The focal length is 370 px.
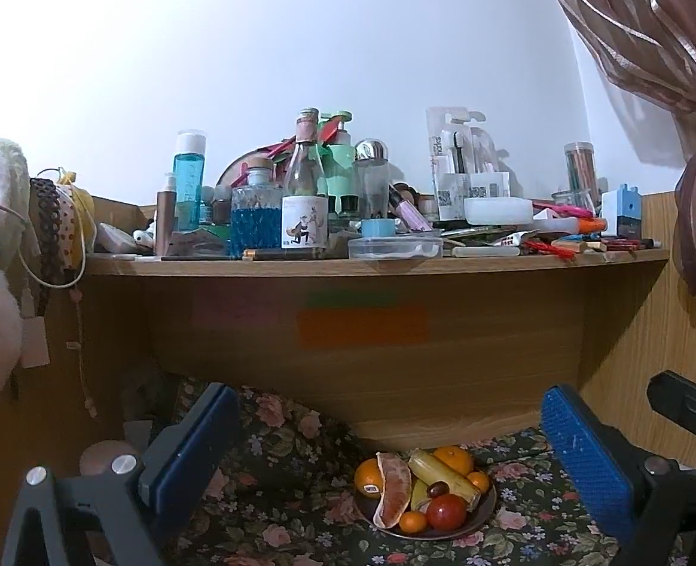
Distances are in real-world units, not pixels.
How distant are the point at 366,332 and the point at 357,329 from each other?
0.014 metres

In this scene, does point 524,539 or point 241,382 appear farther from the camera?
point 241,382

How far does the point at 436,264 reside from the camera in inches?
13.73

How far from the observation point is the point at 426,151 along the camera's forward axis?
0.561 m

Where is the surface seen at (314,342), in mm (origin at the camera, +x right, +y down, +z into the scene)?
(-52, 92, 565)

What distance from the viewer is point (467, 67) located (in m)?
0.550

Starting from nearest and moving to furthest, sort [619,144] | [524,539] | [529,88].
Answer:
[524,539] → [619,144] → [529,88]

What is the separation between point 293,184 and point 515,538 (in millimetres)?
476

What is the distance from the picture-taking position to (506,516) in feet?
1.217

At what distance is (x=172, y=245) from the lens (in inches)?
14.00

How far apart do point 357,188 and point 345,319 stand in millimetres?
208

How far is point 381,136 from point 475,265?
0.308m

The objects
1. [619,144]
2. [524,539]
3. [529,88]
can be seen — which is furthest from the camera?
[529,88]

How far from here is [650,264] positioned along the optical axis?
399 millimetres

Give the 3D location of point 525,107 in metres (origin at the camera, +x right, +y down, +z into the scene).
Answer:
(0.315, -0.322, 0.561)

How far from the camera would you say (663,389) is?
10.1cm

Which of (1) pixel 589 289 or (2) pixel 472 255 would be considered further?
(1) pixel 589 289

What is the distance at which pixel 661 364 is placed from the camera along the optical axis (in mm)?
372

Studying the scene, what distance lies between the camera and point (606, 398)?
1.633 feet

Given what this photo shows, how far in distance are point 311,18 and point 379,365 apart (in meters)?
0.611

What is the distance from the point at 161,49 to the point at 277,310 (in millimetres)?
531

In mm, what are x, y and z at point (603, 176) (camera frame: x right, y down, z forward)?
(468, -200, 544)

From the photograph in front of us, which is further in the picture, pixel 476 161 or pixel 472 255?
pixel 476 161
